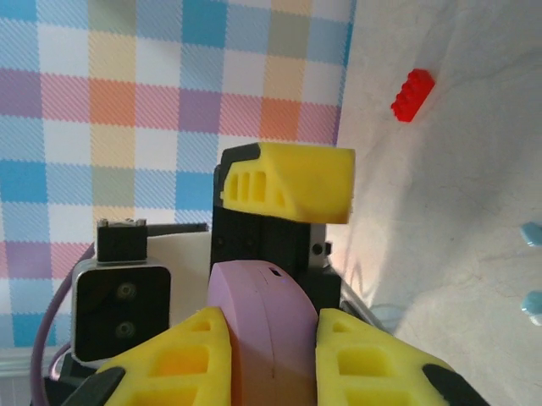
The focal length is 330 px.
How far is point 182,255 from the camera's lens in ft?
0.580

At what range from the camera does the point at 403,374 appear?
0.207 feet

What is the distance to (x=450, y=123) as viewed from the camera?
0.388 meters

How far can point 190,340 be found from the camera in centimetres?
7.3

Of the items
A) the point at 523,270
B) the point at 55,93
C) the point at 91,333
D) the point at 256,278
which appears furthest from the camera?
the point at 55,93

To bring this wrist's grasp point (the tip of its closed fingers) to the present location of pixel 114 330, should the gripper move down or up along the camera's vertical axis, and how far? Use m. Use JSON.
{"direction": "down", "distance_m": 0.021}

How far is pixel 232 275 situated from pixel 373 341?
0.136 ft

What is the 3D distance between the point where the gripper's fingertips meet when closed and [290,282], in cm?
1.4

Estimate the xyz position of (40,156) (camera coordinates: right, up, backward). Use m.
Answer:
(-0.462, 0.098, -0.672)

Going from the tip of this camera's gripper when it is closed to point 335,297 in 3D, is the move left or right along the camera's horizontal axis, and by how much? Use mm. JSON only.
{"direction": "right", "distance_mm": 34}

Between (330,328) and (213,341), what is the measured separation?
0.027 m

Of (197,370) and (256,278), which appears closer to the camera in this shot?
(197,370)

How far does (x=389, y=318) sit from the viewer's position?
1.611 ft

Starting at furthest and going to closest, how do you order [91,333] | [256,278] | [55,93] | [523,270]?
1. [55,93]
2. [523,270]
3. [91,333]
4. [256,278]

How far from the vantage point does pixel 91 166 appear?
0.694 meters

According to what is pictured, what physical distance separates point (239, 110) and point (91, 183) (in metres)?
0.350

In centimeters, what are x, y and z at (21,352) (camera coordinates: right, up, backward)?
(-56.8, -34.3, -76.3)

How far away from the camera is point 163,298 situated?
0.158 metres

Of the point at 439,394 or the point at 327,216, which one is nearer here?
the point at 439,394

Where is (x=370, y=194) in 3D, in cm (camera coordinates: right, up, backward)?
(17.6, 1.6, -56.6)

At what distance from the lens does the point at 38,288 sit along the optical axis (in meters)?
0.738

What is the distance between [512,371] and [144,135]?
69.1cm

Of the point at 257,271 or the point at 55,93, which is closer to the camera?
the point at 257,271

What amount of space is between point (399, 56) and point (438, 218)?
0.260 m

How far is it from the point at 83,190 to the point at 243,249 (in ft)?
2.123

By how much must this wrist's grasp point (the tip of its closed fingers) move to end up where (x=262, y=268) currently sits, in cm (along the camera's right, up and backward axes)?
(-0.3, 1.6, -0.8)

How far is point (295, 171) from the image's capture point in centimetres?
9.9
